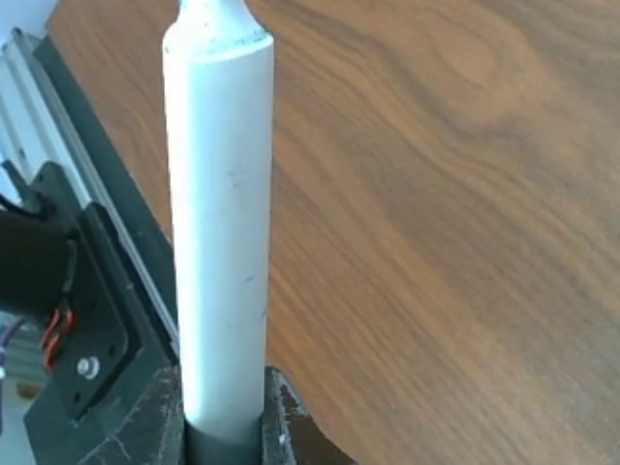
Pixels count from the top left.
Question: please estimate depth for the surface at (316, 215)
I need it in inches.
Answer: Depth: 14.2 inches.

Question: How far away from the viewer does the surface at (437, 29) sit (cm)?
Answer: Around 34.5 centimeters.

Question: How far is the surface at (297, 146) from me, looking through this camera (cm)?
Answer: 38.4 centimeters or so.

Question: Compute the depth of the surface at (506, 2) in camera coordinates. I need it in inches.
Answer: Estimated at 12.8 inches.

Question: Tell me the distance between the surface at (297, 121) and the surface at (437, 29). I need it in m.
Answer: About 0.083 meters.

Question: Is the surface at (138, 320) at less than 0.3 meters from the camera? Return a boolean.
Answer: False

